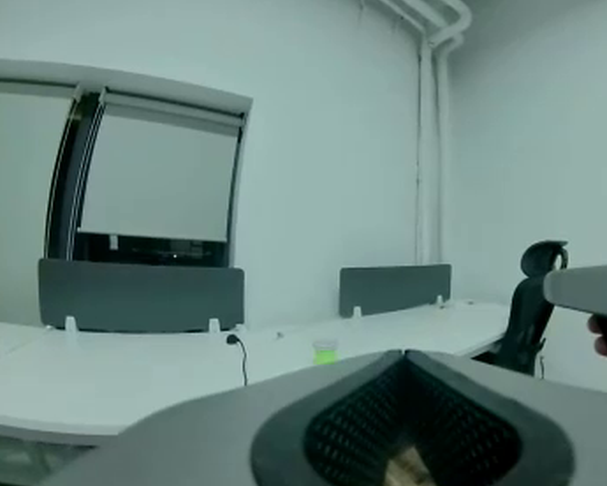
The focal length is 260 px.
When you look at this photo, can you tell me which of the two, the spot at pixel column 428, row 224 or the spot at pixel column 245, row 213, is positioned farther away from the camera that took it? -> spot at pixel column 428, row 224
Camera distance of the spot at pixel column 489, row 155, in feet? Leave out the unit. -> 4.5
what is distance of the spot at pixel column 264, row 213 to the camera
Measure in feet. Leave out the unit. -> 4.0
Estimate depth: the spot at pixel column 171, row 335. Measure in feet. Leave out the unit. -> 3.3
